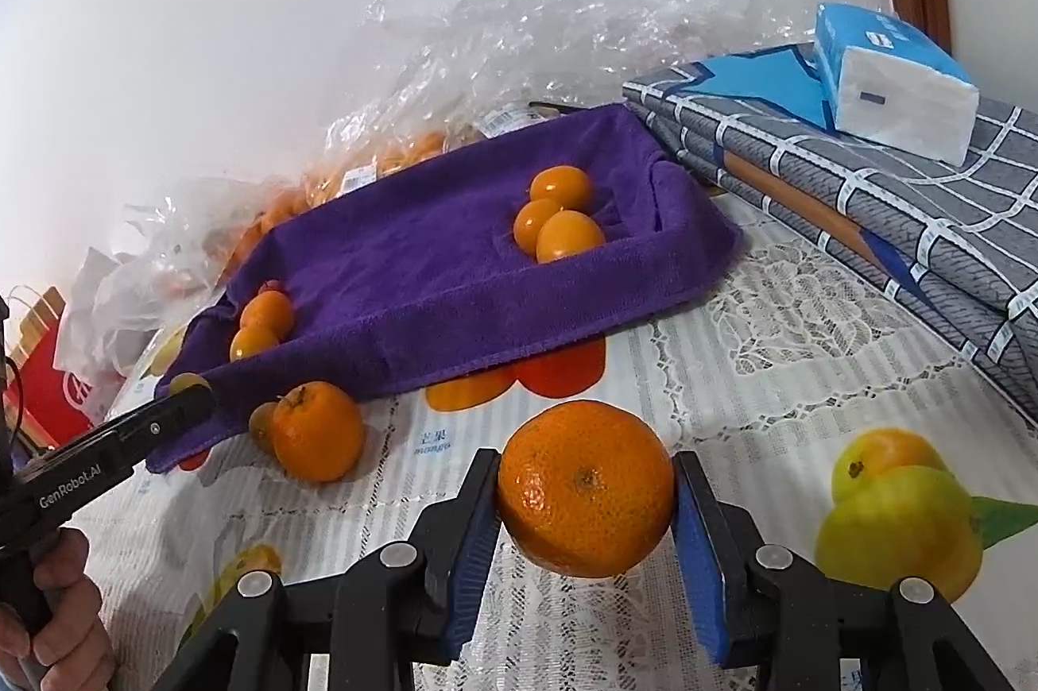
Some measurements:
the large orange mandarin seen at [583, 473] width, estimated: 3.8 centimetres.
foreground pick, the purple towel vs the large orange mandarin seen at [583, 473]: The large orange mandarin.
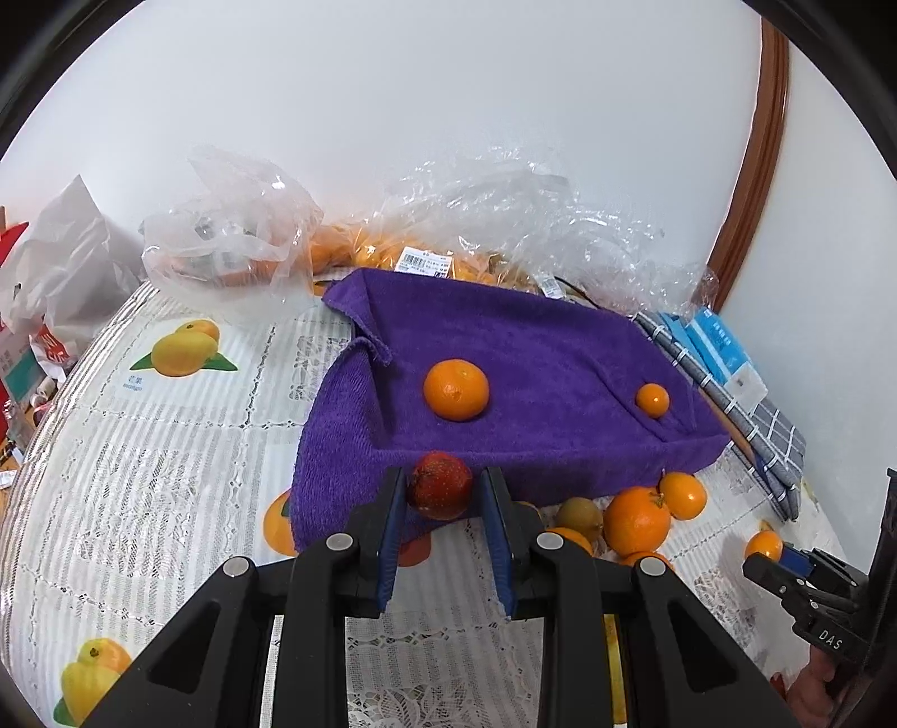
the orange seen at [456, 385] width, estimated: 4.1 centimetres.
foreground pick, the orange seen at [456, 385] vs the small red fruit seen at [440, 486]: The small red fruit.
